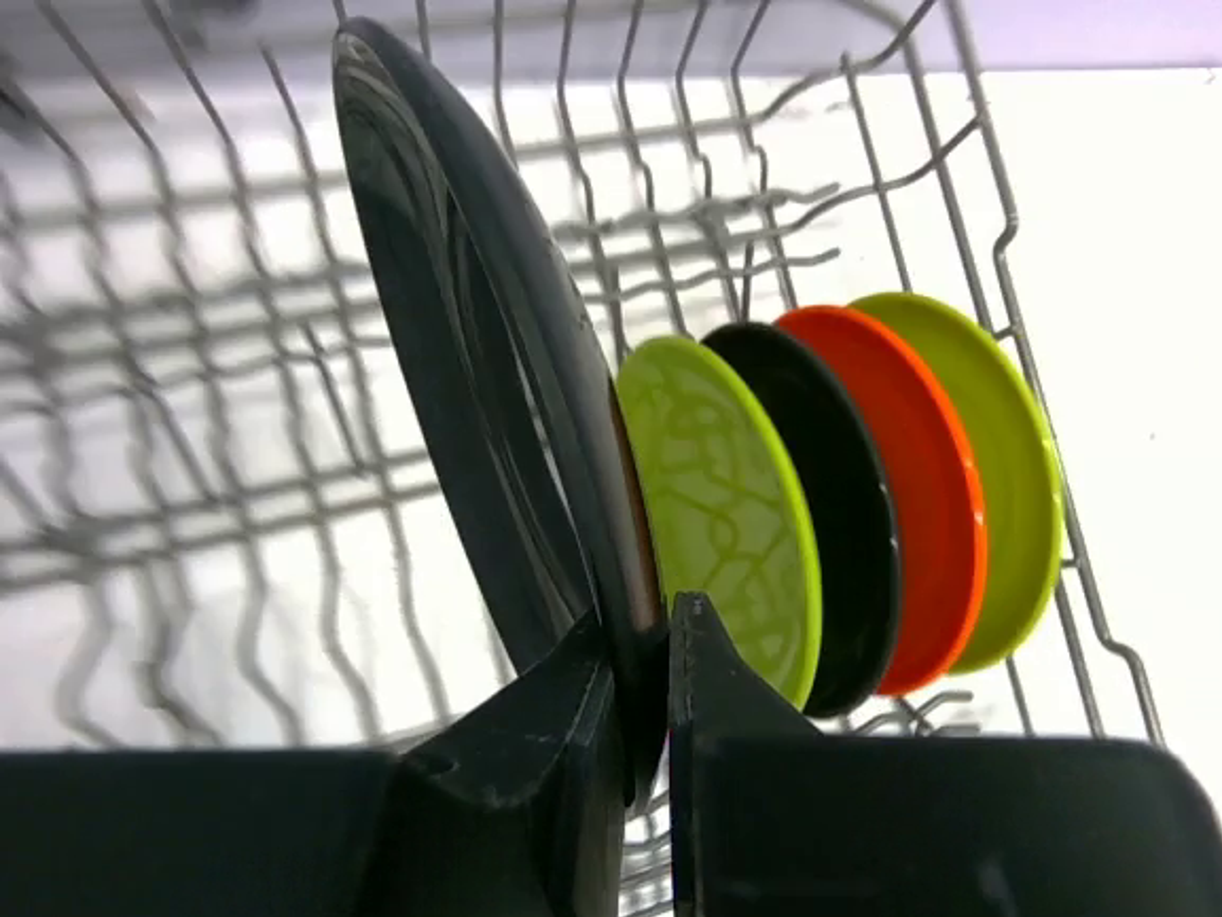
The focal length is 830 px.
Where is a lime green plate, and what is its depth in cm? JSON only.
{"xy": [1004, 422], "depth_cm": 26.5}
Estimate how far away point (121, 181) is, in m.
0.331
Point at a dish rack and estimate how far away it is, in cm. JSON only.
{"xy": [234, 562], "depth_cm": 32.9}
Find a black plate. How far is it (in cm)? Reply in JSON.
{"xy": [816, 418], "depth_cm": 25.7}
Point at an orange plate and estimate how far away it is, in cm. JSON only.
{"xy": [911, 418], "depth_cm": 26.2}
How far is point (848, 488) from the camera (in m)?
0.249
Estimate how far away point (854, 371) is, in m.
0.280
